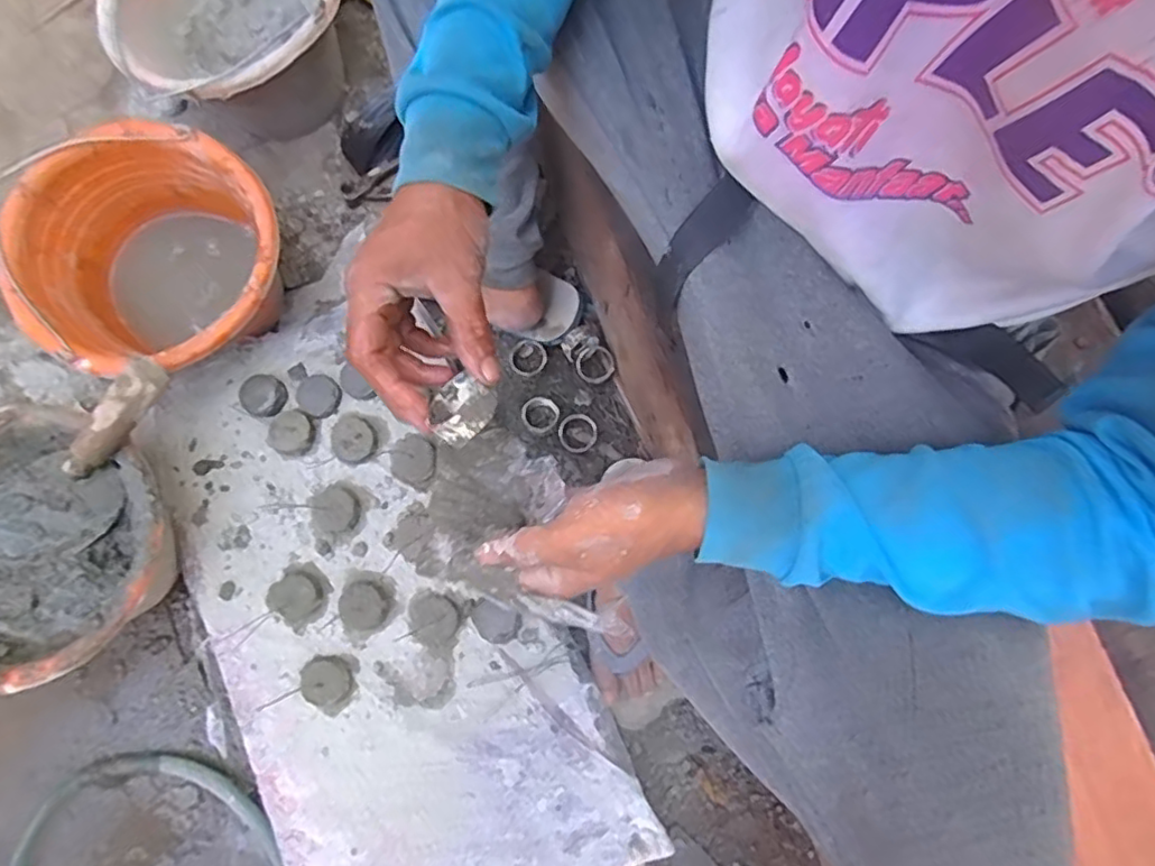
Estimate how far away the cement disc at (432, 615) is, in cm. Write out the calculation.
Endpoints: (431, 591), (431, 646)
Physical size ≈ 5.5 cm
Size in pixels = 646 - 591 = 55 px
Focal length ≈ 670 px
Depth = focal length · physical size / size in pixels = 670 · 5.5 / 55 = 67.0 cm
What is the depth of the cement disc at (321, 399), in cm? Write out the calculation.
Endpoints: (295, 396), (341, 396)
Physical size ≈ 4.9 cm
Size in pixels = 341 - 295 = 46 px
Depth = focal length · physical size / size in pixels = 670 · 4.9 / 46 = 71.4 cm
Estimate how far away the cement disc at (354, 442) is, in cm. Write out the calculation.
Endpoints: (354, 412), (354, 465)
Physical size ≈ 5.4 cm
Size in pixels = 465 - 412 = 53 px
Depth = focal length · physical size / size in pixels = 670 · 5.4 / 53 = 68.3 cm
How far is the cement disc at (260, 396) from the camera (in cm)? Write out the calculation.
Endpoints: (238, 395), (288, 395)
Physical size ≈ 5.3 cm
Size in pixels = 288 - 238 = 50 px
Depth = focal length · physical size / size in pixels = 670 · 5.3 / 50 = 71.0 cm
